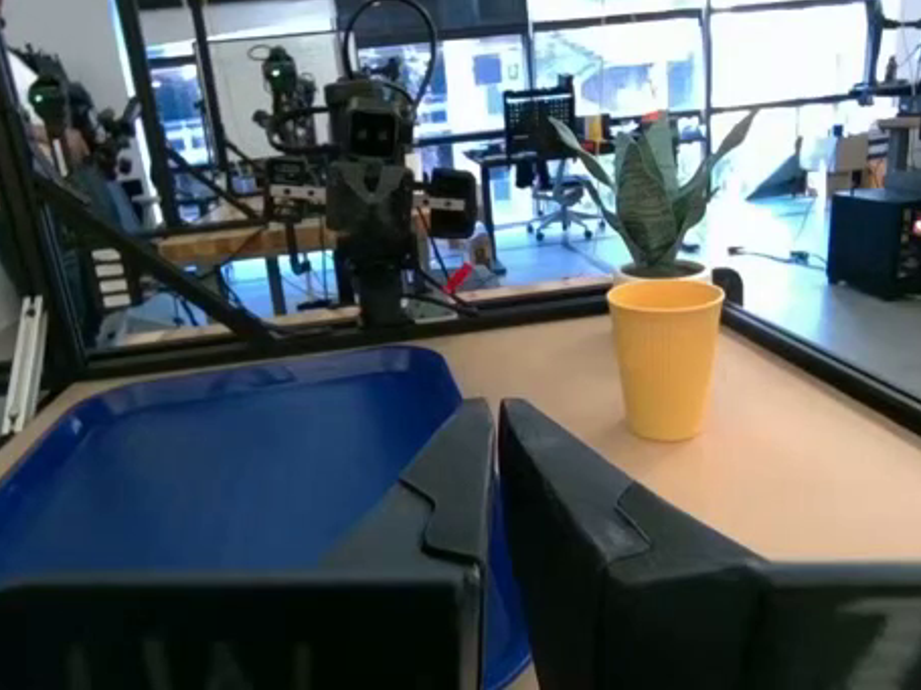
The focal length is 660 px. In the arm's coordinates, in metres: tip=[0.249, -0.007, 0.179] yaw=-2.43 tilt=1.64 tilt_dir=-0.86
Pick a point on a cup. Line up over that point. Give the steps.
Cup: at (664, 312)
Where the gripper would land: below the image
Gap right in the image ~ 0.137 m
Gap up in the image ~ 0.348 m
Image right, in the arm's axes = (cos(yaw), sin(yaw)) = (cos(-2.43), sin(-2.43)) = (-0.757, -0.653)
Image up, in the arm's axes = (-sin(yaw), cos(yaw)) = (0.653, -0.757)
Move = gap right * image right + gap up * image up = 0.137 * (-0.757, -0.653) + 0.348 * (0.653, -0.757) = (0.124, -0.353) m
Goal = tip + move = (0.249, -0.007) + (0.124, -0.353) = (0.373, -0.360) m
Length of the move = sqrt(0.124**2 + (-0.353)**2) = 0.374 m
Lined up before moving (within 0.02 m)? 0.374 >= 0.02, so no
